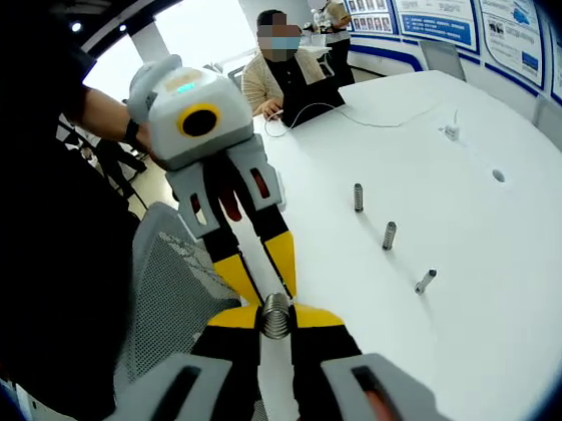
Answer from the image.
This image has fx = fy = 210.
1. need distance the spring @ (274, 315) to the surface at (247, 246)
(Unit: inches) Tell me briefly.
The spring @ (274, 315) and the surface at (247, 246) sit about 11.0 in from each other.
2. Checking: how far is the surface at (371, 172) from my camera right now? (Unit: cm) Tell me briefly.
Seen from the camera, the surface at (371, 172) lies at a depth of 40.0 cm.
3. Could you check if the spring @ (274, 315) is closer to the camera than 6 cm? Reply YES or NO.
NO
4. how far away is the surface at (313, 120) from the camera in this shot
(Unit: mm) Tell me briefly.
The estimated depth of the surface at (313, 120) from the camera is 610 mm.
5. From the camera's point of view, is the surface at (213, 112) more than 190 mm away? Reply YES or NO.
NO
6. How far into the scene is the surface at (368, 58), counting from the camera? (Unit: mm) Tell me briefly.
The surface at (368, 58) appears at a camera distance of 2557 mm.
